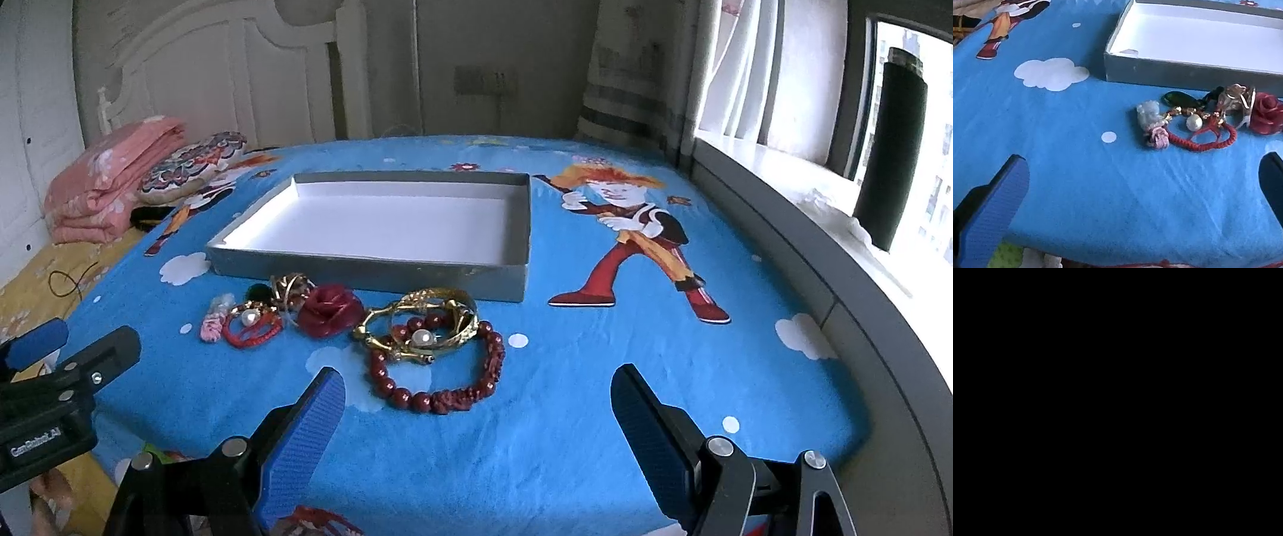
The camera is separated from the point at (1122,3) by 0.428 m.
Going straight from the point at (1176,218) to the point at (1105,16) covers 0.325 m.
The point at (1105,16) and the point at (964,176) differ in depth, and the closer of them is the point at (964,176).
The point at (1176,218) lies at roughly 0.184 m from the camera.
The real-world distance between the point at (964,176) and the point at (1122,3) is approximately 0.364 m.
